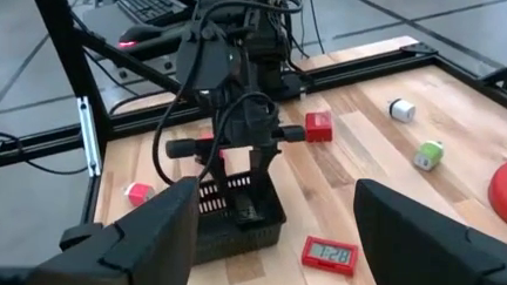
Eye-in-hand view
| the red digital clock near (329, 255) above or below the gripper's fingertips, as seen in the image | below |
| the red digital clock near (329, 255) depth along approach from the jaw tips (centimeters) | 28 |
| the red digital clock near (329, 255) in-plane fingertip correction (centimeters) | 9 to the right, then 25 down |
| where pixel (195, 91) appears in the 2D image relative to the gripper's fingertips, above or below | above |
